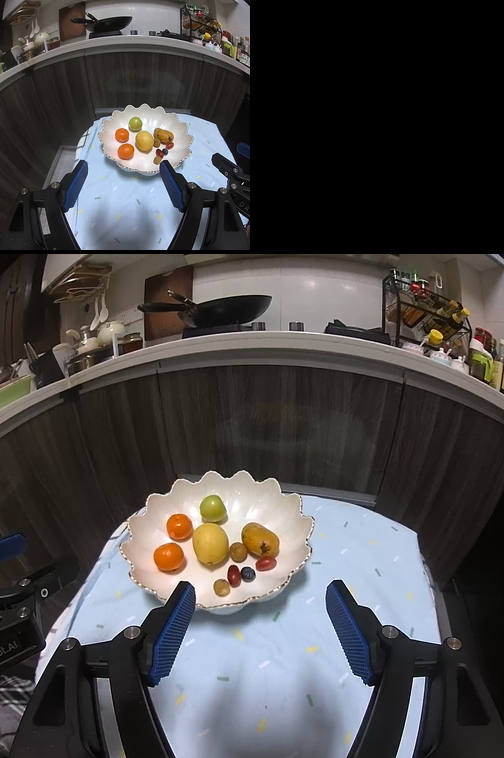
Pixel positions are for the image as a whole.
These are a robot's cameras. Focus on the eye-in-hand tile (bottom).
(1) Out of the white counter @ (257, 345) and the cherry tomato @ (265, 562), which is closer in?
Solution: the cherry tomato
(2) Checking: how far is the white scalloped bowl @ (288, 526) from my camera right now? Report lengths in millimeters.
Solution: 381 mm
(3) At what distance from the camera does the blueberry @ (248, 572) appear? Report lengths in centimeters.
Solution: 32.4 cm
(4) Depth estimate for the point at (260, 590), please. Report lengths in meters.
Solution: 0.305 m
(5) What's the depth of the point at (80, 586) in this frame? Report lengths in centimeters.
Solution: 72.6 cm
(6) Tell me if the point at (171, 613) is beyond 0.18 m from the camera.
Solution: nope
